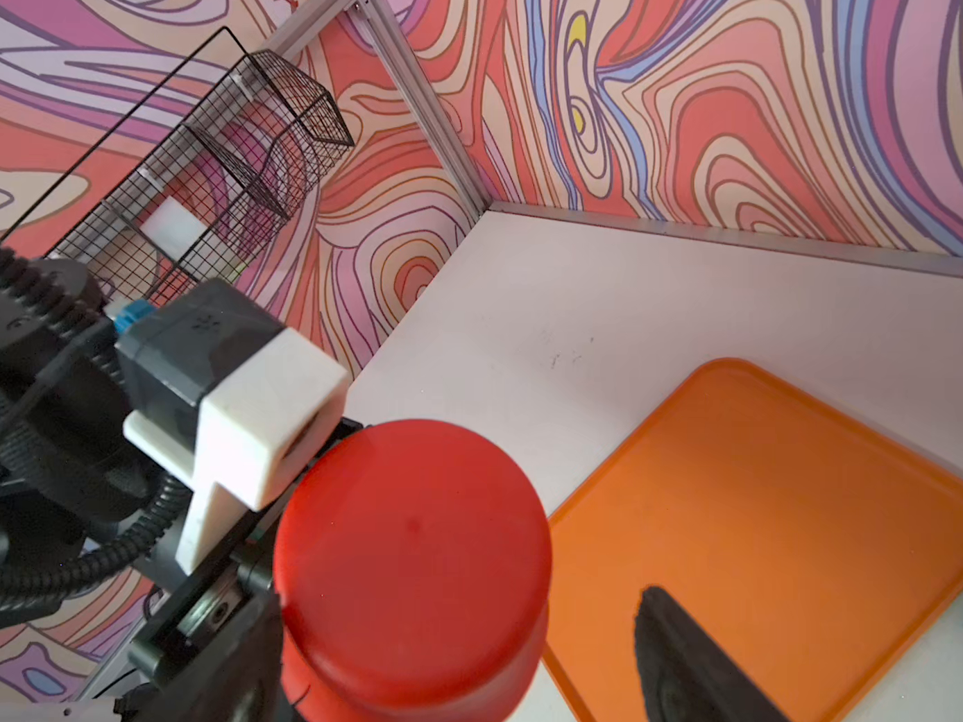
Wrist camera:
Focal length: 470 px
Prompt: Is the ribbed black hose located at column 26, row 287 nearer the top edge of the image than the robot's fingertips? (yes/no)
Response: Yes

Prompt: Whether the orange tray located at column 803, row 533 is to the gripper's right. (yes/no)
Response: Yes

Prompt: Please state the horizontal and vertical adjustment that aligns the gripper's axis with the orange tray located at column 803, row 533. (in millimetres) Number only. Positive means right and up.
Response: (261, -192)

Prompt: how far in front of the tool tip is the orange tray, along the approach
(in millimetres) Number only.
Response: 203

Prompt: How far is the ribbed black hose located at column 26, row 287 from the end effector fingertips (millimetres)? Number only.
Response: 137

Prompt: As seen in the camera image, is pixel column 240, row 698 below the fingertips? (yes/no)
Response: Yes

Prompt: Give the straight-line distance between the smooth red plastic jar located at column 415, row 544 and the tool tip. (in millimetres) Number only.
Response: 17

